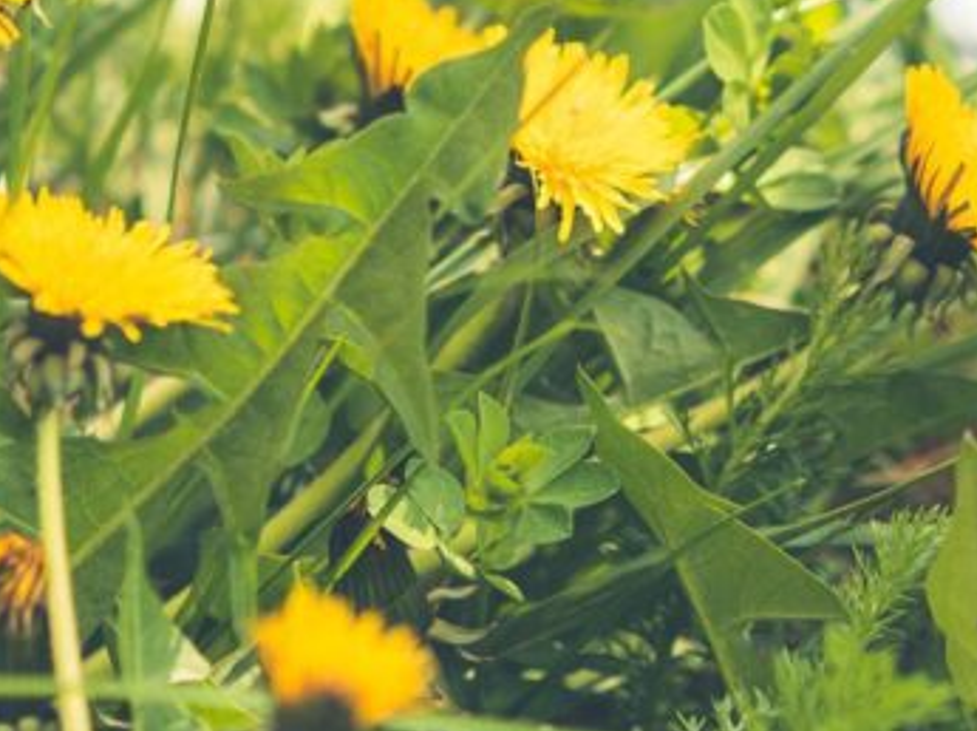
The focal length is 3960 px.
### I want to know how far the surface at (944,208) is from the camera. [meters] Number only.
0.591

### Find the depth of the broad green leaf at pixel (298,298). [meters] Number only.
0.576

### What's the distance from my viewpoint to the surface at (700,256)? [meters] Number only.
0.633

### depth of the serrated green leaf at pixel (712,548)
[meters] Number only.
0.593

